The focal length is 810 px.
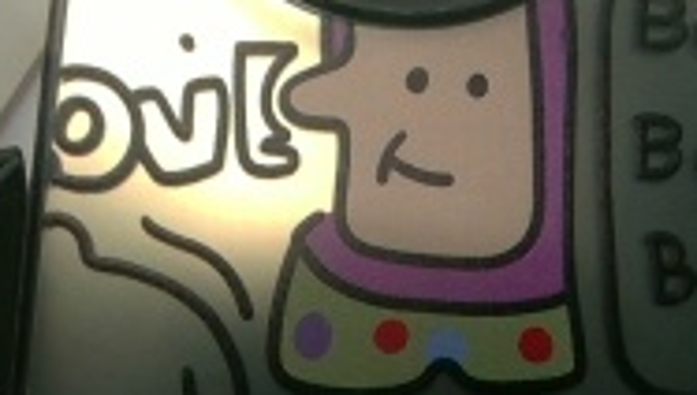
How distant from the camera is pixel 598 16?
0.297 ft

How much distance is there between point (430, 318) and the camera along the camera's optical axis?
0.283ft

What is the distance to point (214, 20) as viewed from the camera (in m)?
0.088

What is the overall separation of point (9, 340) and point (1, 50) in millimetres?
207

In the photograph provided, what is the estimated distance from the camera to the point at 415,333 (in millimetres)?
86

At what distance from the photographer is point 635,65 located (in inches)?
3.55

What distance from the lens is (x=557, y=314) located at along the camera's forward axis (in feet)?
0.285

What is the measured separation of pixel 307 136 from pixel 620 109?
34mm

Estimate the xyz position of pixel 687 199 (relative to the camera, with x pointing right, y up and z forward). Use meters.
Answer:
(0.037, 0.000, 0.090)

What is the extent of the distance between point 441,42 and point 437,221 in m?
0.020

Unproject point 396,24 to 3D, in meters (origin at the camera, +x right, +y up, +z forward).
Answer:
(0.005, 0.019, 0.090)

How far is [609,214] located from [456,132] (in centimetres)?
1.9

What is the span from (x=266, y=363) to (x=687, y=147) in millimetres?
51

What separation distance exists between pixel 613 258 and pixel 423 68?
29 millimetres

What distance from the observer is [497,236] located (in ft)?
0.287

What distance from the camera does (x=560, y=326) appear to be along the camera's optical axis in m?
0.087

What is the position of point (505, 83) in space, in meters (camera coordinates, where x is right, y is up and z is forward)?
(0.017, 0.012, 0.089)

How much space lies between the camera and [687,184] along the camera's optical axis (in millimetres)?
90
